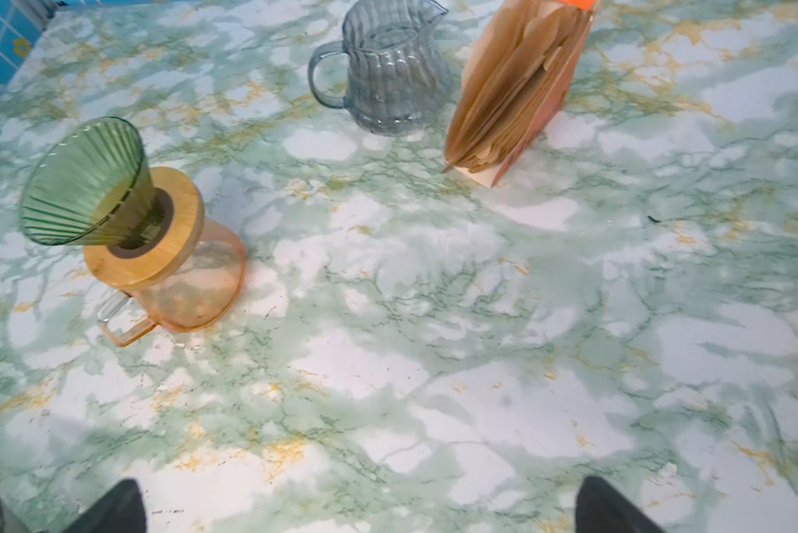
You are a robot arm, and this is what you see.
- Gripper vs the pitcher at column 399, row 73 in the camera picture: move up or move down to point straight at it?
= up
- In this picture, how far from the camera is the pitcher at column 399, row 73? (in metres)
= 0.387
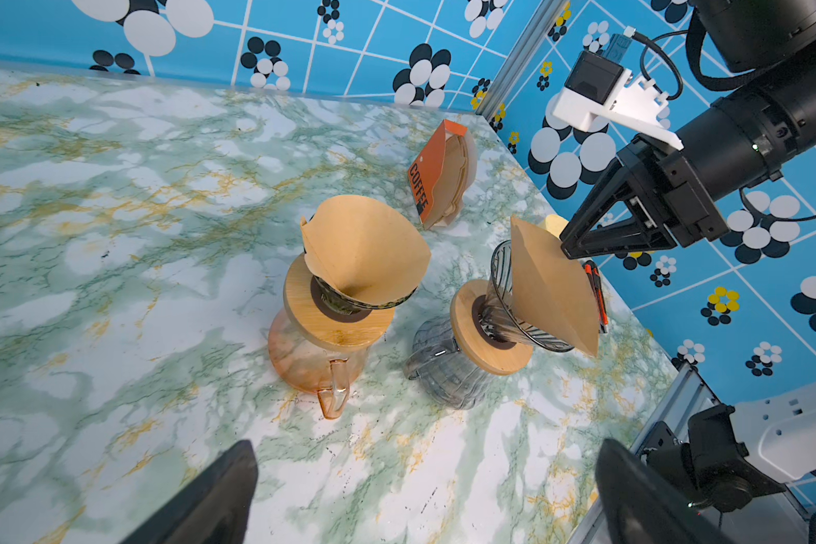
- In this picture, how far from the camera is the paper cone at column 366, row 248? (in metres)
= 0.309
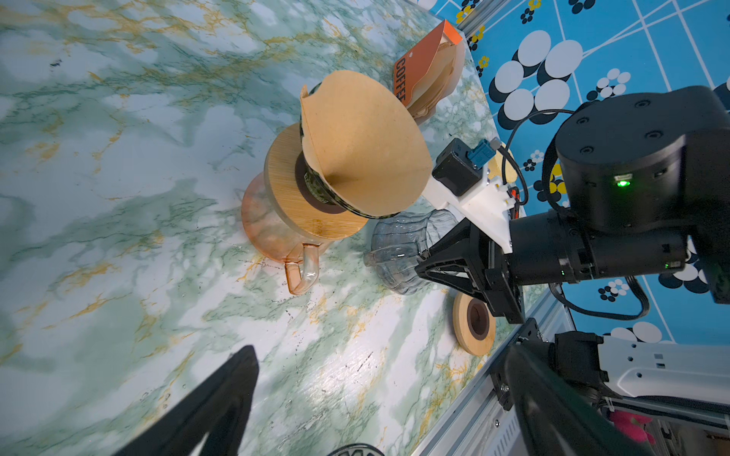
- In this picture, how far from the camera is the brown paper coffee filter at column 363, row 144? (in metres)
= 0.211
